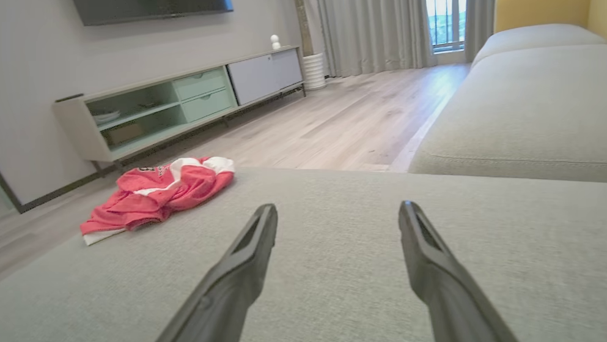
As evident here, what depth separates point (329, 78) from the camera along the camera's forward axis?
13.306ft

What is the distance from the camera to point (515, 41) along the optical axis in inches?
57.88

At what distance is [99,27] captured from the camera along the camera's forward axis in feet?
6.572

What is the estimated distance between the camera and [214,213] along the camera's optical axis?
40.8 cm

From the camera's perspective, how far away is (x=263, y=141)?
203.3 cm

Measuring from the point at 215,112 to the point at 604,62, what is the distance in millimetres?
2184

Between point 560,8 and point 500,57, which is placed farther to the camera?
point 560,8

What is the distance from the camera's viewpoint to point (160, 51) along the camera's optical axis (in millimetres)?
2329

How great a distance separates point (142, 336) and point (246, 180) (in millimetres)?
293

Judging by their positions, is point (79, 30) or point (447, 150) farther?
point (79, 30)

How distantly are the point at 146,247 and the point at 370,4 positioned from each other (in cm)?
382.2

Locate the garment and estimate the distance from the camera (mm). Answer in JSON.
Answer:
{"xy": [157, 191], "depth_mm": 432}

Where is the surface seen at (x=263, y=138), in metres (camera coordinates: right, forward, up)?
(-0.273, 2.116, 0.220)

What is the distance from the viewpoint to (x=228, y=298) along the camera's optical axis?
73 millimetres

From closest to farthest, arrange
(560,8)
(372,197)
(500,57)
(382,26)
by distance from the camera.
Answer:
1. (372,197)
2. (500,57)
3. (560,8)
4. (382,26)

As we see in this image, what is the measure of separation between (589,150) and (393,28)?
11.488 ft

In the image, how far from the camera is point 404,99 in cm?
226.3

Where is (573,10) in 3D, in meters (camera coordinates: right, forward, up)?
(1.824, 1.860, 1.100)
